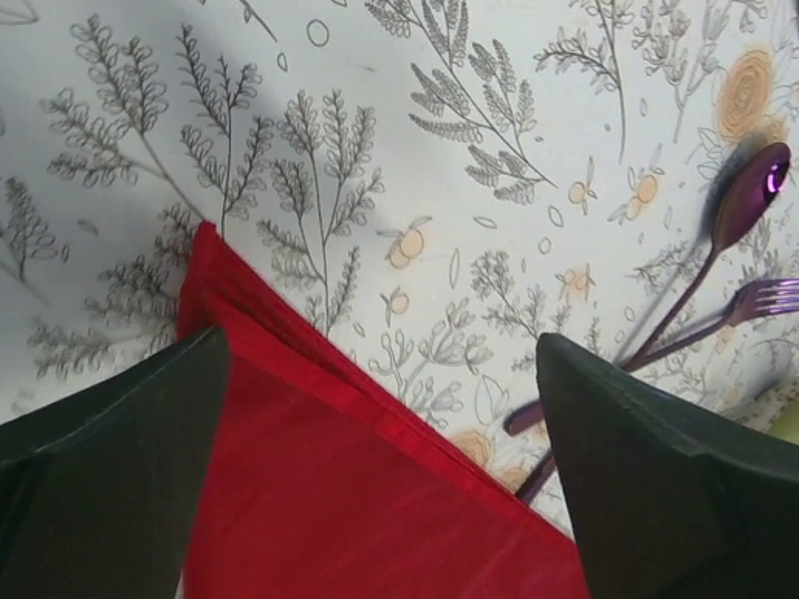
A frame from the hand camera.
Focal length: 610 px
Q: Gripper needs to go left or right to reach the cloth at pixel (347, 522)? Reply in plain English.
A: For alignment with the cloth at pixel (347, 522), the direction of travel is left.
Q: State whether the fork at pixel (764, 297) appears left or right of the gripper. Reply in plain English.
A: The fork at pixel (764, 297) lies to the gripper's right.
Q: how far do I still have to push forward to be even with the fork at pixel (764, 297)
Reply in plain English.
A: The remaining forward travel before the fingers are even with the fork at pixel (764, 297) is 12.0 cm.
